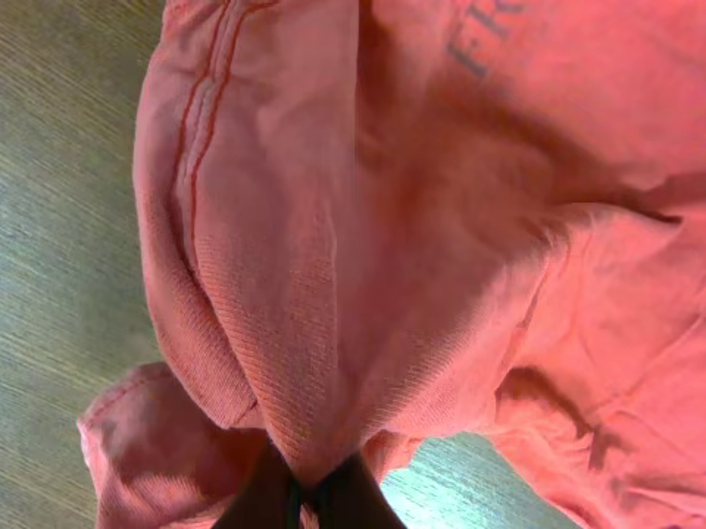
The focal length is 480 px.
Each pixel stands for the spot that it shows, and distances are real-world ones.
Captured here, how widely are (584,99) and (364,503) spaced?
0.230 m

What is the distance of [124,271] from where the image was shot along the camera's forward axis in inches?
8.29

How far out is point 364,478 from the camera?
6.6 centimetres

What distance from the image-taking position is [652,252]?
0.248m

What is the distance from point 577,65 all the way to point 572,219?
0.233ft

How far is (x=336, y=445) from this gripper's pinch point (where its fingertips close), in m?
0.022

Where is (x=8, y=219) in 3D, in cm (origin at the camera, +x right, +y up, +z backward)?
(-15.2, 2.0, -19.8)

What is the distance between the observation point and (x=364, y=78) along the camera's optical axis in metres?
0.206

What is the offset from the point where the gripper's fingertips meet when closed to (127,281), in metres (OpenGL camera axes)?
(-0.095, 0.026, -0.117)

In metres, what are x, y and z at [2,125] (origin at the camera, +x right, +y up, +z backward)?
(-0.149, 0.059, -0.191)

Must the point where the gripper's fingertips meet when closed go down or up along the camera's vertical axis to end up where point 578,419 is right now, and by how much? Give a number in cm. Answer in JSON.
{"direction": "down", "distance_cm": 4.5}

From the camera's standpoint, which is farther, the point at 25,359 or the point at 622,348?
the point at 622,348

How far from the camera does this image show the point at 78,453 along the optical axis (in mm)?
222

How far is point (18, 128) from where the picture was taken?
19.2 centimetres

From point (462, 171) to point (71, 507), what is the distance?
0.252 meters

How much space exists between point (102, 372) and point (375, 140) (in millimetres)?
167

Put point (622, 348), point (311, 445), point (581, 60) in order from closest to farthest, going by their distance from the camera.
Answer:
point (311, 445) < point (581, 60) < point (622, 348)

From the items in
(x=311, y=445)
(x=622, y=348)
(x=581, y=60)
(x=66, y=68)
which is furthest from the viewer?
(x=622, y=348)

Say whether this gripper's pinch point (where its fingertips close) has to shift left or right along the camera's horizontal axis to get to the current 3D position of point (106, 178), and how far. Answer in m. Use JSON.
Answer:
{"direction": "left", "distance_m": 0.100}

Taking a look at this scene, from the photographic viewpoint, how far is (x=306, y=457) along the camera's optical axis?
0.075 metres

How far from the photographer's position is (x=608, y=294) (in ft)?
0.815

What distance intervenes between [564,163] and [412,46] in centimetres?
9.4

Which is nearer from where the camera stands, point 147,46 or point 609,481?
point 147,46

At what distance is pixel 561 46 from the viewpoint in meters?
0.223

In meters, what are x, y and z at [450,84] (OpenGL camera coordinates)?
(0.044, 0.082, -0.220)

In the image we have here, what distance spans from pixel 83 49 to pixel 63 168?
0.051 m

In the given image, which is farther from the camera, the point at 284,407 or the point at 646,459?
the point at 646,459
